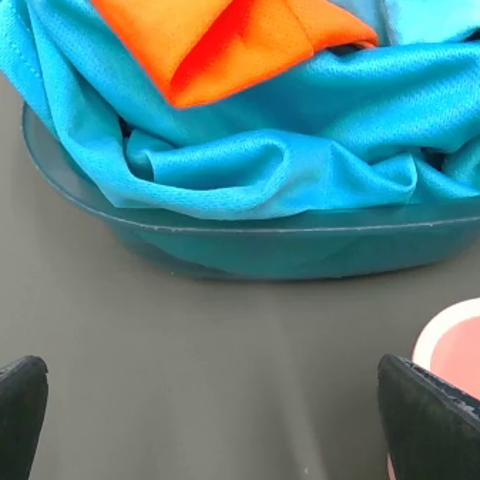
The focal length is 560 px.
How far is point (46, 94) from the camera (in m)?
0.22
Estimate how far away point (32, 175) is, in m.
0.33
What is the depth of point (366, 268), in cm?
26.5
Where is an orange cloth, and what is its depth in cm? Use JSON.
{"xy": [211, 20], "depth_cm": 15.9}
